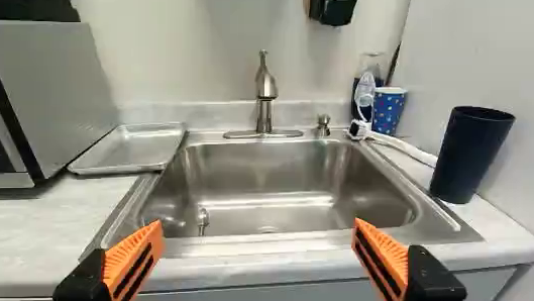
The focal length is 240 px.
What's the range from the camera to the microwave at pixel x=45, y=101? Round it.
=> Looks like 51 centimetres.
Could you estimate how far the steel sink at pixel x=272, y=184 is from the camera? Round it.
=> It's about 80 centimetres away.
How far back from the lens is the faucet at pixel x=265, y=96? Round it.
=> Maybe 70 centimetres.
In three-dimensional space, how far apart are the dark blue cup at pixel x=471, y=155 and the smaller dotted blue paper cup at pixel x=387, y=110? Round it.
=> Just about 33 centimetres.
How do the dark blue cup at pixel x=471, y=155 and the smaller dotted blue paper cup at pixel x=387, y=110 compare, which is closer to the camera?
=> The dark blue cup, by the look of it.
